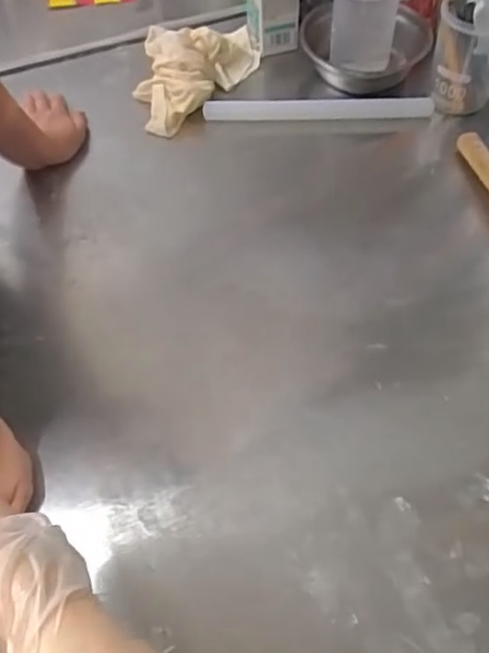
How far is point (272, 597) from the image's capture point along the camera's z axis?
0.558 meters

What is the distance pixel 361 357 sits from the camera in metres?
0.696

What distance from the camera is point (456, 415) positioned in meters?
0.642

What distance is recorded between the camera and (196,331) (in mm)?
720

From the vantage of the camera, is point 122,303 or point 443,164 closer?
point 122,303

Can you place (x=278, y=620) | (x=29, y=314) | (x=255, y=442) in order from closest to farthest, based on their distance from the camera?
(x=278, y=620), (x=255, y=442), (x=29, y=314)

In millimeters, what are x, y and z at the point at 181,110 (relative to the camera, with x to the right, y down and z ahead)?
(-88, -302, 883)

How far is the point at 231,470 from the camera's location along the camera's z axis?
62.6 centimetres

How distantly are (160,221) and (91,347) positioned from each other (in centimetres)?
22.5

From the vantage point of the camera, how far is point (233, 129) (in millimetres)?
899

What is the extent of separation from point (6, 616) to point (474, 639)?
44.3 cm

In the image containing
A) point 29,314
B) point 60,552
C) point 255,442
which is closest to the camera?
point 60,552

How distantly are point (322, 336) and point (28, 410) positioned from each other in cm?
32.9

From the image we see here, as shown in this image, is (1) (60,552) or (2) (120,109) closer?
(1) (60,552)

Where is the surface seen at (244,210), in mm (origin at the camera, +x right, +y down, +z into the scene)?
(1, -157, 847)

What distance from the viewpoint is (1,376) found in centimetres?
68.2

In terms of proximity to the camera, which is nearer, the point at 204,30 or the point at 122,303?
the point at 122,303

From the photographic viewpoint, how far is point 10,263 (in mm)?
774

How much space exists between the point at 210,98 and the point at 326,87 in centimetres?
17.5

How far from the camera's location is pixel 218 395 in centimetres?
67.9

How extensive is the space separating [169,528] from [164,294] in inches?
10.86

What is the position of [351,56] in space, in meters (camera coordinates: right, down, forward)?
(0.159, -0.401, 0.929)

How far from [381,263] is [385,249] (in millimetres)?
24
